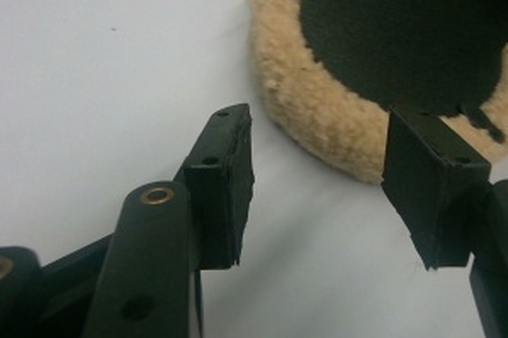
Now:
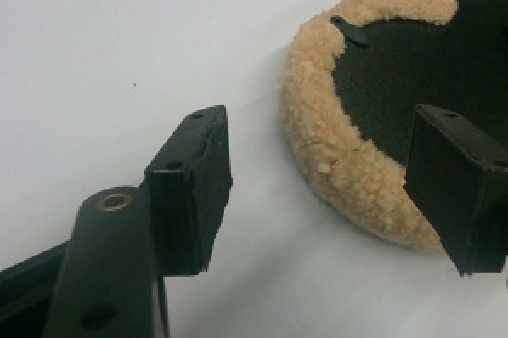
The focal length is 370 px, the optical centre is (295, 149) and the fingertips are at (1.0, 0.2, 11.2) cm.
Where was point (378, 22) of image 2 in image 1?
out of view
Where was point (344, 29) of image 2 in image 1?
out of view
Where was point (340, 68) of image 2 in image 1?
out of view
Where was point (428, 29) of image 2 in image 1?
out of view
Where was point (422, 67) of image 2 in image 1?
[400, 6]
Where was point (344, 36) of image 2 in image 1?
out of view
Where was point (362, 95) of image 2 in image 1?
[335, 30]
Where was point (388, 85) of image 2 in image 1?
[360, 20]
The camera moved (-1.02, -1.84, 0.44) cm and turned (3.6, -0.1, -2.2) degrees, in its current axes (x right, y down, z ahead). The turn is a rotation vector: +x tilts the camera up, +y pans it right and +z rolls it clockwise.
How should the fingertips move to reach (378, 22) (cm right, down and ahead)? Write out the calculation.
Same point in image 1: out of view, so can't triangulate
Depth ≈ 17.7 cm
Right of the camera = (x − centre x) × depth ÷ focal length = (378 − 295) × 17.7 ÷ 370 = 4.0 cm
Down from the camera = (y − centre y) × depth ÷ focal length = (22 − 149) × 17.7 ÷ 370 = -6.1 cm
Offset = (right, down, depth) − fingertips = (4.0, -6.1, 17.7) − (1.0, 0.2, 11.2) = (3.0, -6.3, 6.5) cm
If I closed now, would that point be between the fingertips? no
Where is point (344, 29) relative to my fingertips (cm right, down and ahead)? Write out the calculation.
Same point in image 1: out of view, so can't triangulate
Depth ≈ 17.0 cm
Right of the camera = (x − centre x) × depth ÷ focal length = (344 − 295) × 17.0 ÷ 370 = 2.3 cm
Down from the camera = (y − centre y) × depth ÷ focal length = (29 − 149) × 17.0 ÷ 370 = -5.5 cm
Offset = (right, down, depth) − fingertips = (2.3, -5.5, 17.0) − (1.0, 0.2, 11.2) = (1.3, -5.7, 5.8) cm
If I closed now, would that point be between the fingertips? no
